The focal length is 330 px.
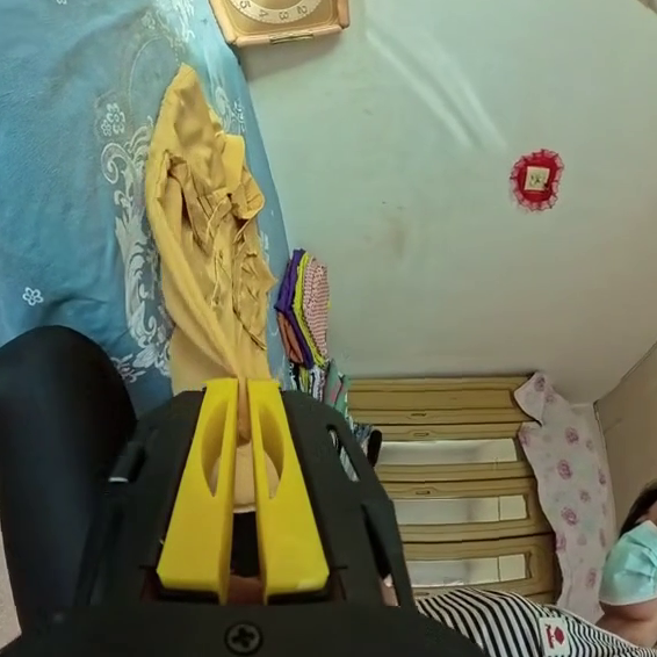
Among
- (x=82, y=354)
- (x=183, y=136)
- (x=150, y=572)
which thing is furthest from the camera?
(x=183, y=136)

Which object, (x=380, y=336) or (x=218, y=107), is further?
(x=380, y=336)

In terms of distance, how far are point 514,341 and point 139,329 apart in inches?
88.20

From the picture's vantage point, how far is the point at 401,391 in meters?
2.32

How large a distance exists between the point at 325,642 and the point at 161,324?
437 millimetres

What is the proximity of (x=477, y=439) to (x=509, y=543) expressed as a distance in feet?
2.36

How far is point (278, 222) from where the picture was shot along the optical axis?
1.26 meters

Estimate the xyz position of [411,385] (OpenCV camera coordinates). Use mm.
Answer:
(611, 395, 2338)

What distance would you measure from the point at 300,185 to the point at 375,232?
0.40 m

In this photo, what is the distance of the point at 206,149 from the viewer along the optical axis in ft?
1.79

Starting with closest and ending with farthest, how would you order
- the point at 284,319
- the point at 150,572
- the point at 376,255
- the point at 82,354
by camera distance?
the point at 150,572, the point at 82,354, the point at 284,319, the point at 376,255

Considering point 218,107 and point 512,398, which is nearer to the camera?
point 218,107

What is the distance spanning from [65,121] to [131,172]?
126 mm

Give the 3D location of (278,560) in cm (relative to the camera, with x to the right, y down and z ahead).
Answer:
(-0.9, 4.9, 5.7)

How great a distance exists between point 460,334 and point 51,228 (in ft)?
6.88

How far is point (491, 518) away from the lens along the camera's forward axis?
1.75 meters

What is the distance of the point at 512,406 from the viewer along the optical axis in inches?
85.07

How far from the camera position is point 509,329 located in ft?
6.40

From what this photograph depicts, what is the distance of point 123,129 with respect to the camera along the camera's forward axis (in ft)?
1.06

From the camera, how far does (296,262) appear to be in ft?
4.46

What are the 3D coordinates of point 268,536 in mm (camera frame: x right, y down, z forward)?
(-12, 46, 61)

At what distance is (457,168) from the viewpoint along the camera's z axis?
122.1cm

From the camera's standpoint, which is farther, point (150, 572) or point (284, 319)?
point (284, 319)
